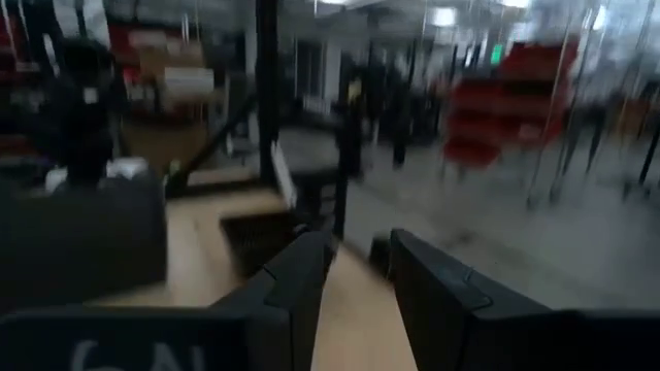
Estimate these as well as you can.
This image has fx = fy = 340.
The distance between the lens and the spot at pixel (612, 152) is 12.1 feet.
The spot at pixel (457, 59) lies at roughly 12.4 feet from the camera.
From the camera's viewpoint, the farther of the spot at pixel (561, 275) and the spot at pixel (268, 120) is the spot at pixel (561, 275).
